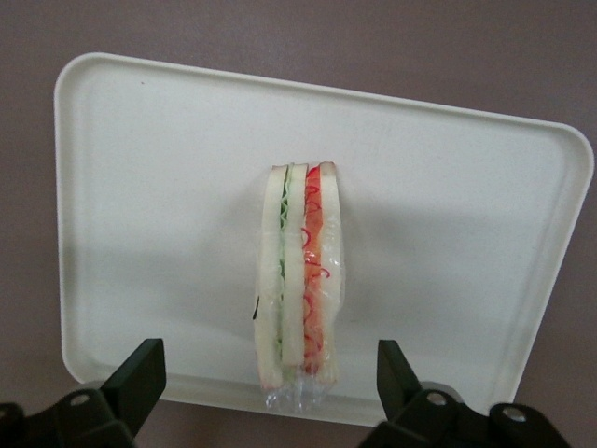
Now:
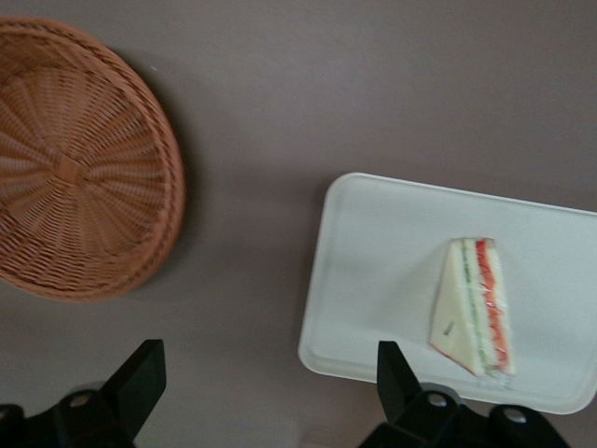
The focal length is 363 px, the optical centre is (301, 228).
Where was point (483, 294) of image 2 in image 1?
[303, 245]
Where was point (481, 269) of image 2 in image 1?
[308, 207]
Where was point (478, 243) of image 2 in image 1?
[310, 170]
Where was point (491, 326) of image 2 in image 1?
[304, 296]
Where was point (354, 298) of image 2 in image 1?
[140, 269]
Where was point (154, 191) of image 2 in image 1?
out of view
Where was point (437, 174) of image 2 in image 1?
[234, 56]
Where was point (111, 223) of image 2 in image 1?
out of view
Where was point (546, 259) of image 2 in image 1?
[422, 195]
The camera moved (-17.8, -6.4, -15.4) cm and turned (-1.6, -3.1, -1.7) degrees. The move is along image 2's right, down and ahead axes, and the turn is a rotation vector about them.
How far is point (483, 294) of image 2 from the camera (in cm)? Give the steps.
In image 1: (303, 245)
Lens distortion: small
With the camera's turn undone = (303, 245) rotated by (1.6, 3.1, 1.7) degrees = (322, 235)
Parallax in x = 322 - 483 = -161 px
Pixels from centre = 322 - 301 = 21 px
Depth = (focal length · move right - pixels from centre · move ahead) / parallax = (363 · (-17.8) - 21 · (-15.4)) / (-161) = (-6461.4 - (-323.4)) / (-161) = -6138 / (-161) = 38.1 cm
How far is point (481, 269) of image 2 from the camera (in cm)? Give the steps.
In image 1: (308, 207)
Lens distortion: small
With the camera's turn undone = (308, 207) rotated by (1.6, 3.1, 1.7) degrees = (328, 197)
Parallax in x = 328 - 481 = -153 px
Pixels from centre = 328 - 301 = 27 px
Depth = (focal length · move right - pixels from centre · move ahead) / parallax = (363 · (-17.8) - 27 · (-15.4)) / (-153) = (-6461.4 - (-415.8)) / (-153) = -6045.6 / (-153) = 39.5 cm
